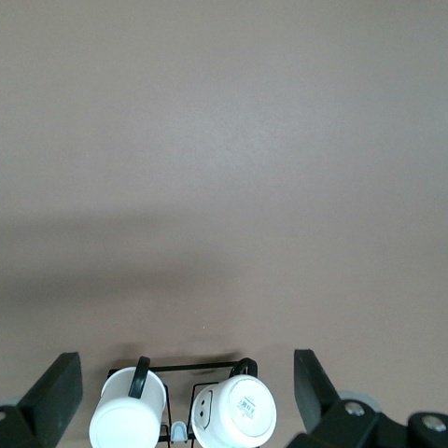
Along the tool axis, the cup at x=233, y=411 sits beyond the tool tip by 273 mm.
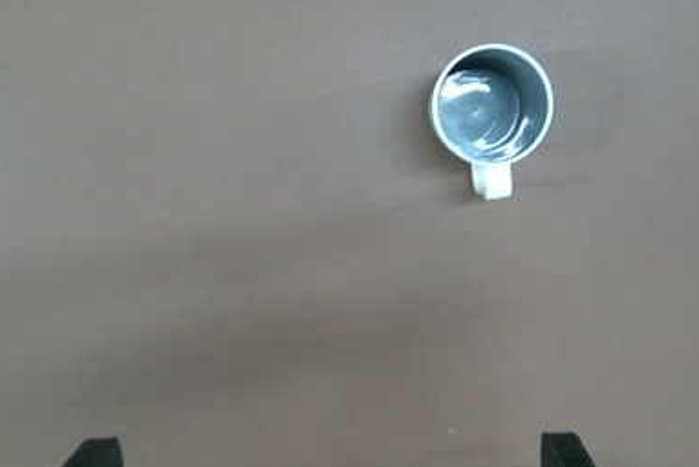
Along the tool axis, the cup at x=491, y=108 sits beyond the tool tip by 413 mm.
